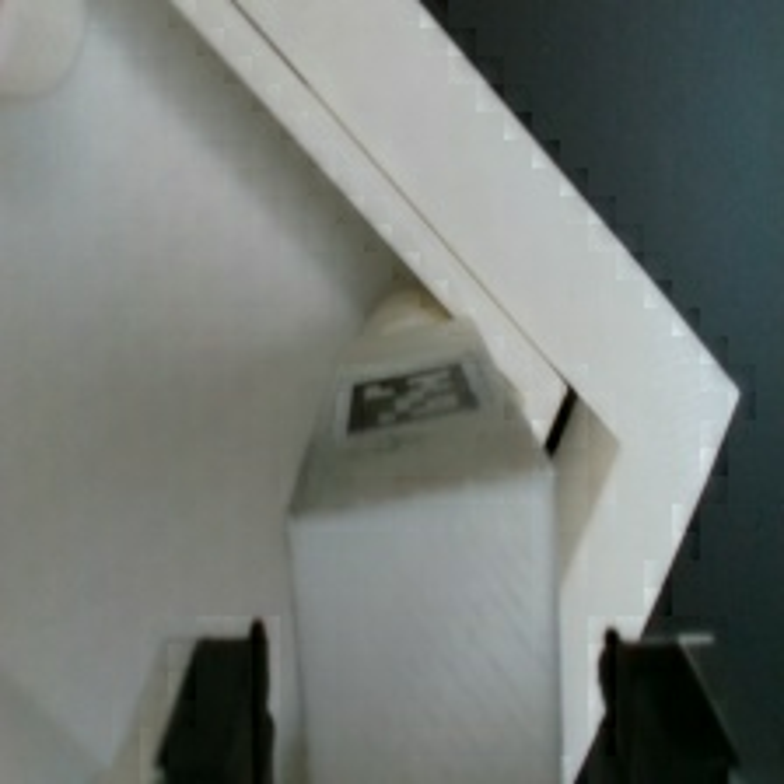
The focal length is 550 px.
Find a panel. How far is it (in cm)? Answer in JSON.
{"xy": [176, 351], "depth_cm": 15.0}
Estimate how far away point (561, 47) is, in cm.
14.2
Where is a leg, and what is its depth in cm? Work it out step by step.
Pixel: (421, 526)
Edges: (292, 542), (554, 535)
Apparent span = √((554 − 292)² + (542 − 535)²) = 262 px
Physical span ≈ 3.2 cm
Depth = focal length × physical span / apparent span = 550 × 3.2 / 262 = 6.7 cm
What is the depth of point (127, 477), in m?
0.154
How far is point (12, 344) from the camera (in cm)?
14.9
